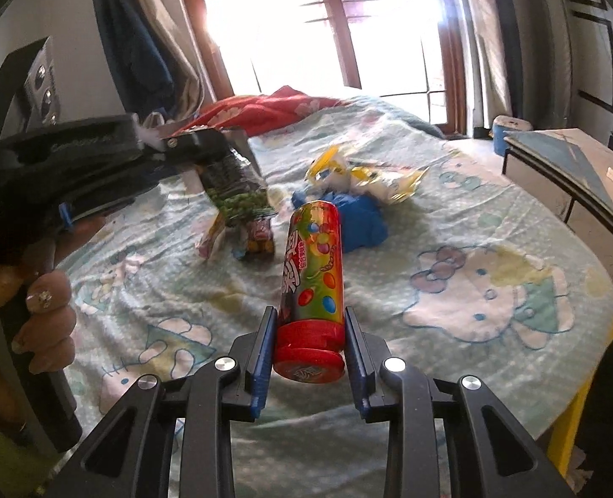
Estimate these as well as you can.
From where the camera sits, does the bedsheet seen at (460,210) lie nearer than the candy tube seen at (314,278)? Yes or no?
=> no
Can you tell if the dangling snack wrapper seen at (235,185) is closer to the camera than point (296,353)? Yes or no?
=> no
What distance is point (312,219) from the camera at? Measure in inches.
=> about 5.3in
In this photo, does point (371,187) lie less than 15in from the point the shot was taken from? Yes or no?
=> yes
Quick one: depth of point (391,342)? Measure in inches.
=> about 4.7in
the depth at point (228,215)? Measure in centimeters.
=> about 13.7cm
